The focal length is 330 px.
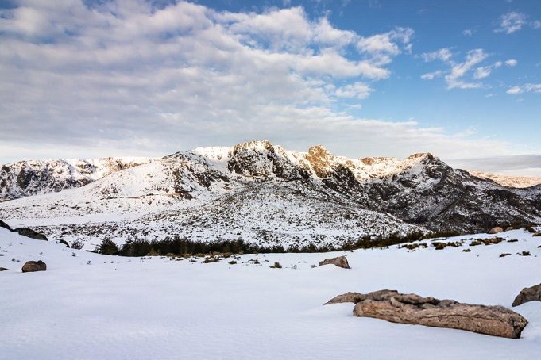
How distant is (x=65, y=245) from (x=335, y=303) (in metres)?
21.5

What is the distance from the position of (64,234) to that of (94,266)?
3465 centimetres

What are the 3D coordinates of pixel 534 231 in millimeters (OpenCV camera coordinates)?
(12759, 2532, 14927)

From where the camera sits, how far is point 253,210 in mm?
65728

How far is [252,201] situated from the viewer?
72931mm

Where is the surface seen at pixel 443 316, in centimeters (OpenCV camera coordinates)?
(292, 231, 533)

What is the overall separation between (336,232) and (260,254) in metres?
30.0

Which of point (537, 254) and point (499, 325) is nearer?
point (499, 325)

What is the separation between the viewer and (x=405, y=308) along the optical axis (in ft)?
19.0

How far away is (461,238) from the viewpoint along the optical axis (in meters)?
17.8

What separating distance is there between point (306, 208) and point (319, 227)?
16700 millimetres

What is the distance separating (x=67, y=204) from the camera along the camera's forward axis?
231ft

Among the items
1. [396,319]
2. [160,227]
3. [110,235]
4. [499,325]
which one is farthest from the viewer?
[160,227]

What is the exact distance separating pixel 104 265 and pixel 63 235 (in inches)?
1240

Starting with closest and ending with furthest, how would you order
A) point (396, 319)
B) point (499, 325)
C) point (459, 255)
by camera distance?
point (499, 325), point (396, 319), point (459, 255)

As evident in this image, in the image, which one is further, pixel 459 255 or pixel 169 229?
pixel 169 229

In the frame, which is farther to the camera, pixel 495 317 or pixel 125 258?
pixel 125 258

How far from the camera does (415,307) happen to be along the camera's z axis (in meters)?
5.81

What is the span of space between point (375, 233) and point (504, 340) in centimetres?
5169

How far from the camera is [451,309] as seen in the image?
17.5ft

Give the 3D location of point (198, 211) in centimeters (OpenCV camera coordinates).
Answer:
(-1380, 617, 6541)

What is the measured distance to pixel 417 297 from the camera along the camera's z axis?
614cm

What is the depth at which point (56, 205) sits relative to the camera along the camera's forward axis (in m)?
69.1
